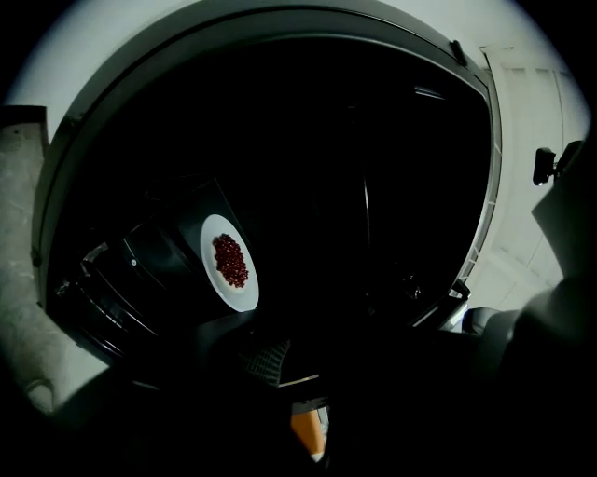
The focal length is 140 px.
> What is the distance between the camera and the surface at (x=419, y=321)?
18.3 centimeters.
